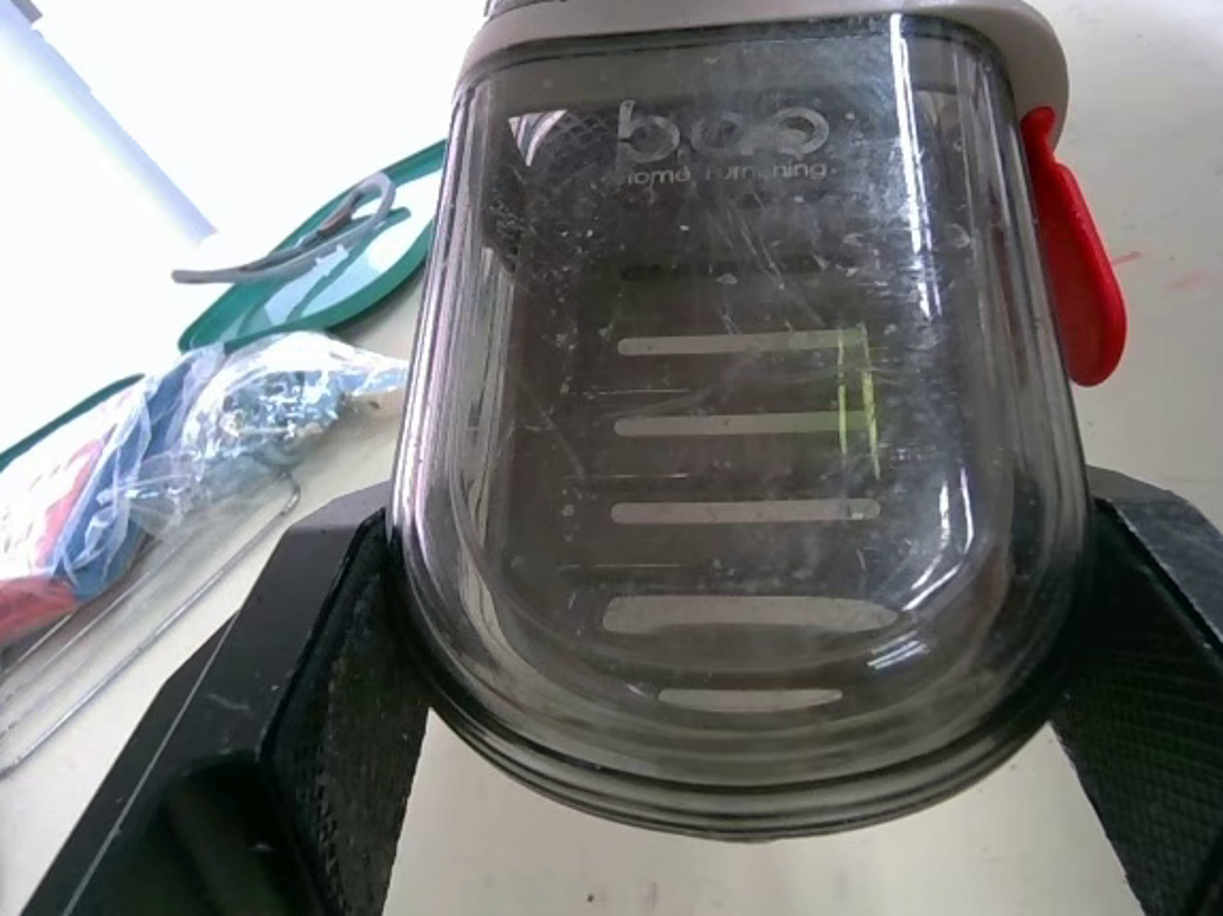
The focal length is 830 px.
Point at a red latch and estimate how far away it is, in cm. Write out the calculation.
Location: (1077, 267)
Edge pixels: (1046, 108), (1104, 379)
Span in the image = sqrt((1104 - 1046)^2 + (379 - 108)^2) = 277 px
Actual span: about 3.1 cm
Distance from the camera = focal length * actual span / span in the image = 830 * 3.1 / 277 = 9.3 cm
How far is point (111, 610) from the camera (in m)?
0.368
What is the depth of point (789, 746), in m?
0.066
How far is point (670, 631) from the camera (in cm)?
7.0
